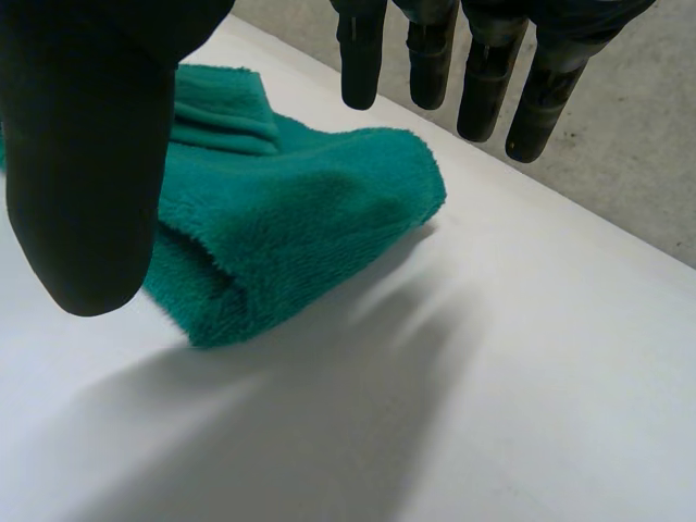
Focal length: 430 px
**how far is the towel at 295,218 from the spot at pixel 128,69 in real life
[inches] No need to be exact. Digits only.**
5

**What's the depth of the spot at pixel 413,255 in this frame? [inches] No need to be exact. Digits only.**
11

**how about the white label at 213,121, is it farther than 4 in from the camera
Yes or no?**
No white label in view

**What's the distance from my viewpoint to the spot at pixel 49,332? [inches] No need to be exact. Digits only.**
5

